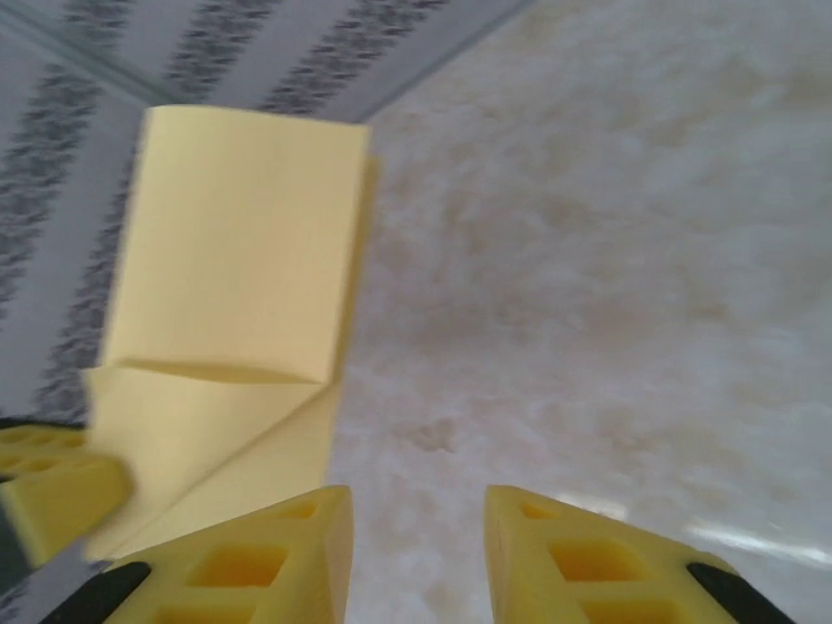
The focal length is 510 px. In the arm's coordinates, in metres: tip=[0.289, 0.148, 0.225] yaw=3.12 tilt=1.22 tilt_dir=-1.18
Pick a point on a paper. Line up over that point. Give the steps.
Paper: at (215, 382)
Going straight down, the gripper lands at: (786, 589)
Gap right in the picture ≈ -0.094 m
Gap up in the picture ≈ 0.057 m
Picture right, in the arm's axes = (cos(yaw), sin(yaw)) = (cos(3.12), sin(3.12)) = (-1.000, 0.022)
Picture up, in the arm's axes = (-sin(yaw), cos(yaw)) = (-0.022, -1.000)
Move = gap right × picture right + gap up × picture up = -0.094 × (-1.000, 0.022) + 0.057 × (-0.022, -1.000) = (0.093, -0.059) m
Goal = tip + move = (0.289, 0.148) + (0.093, -0.059) = (0.382, 0.089) m
Distance to move = √(0.093² + (-0.059)²) = 0.110 m
Already lined up (within 0.02 m)? 0.110 ≥ 0.02, so no
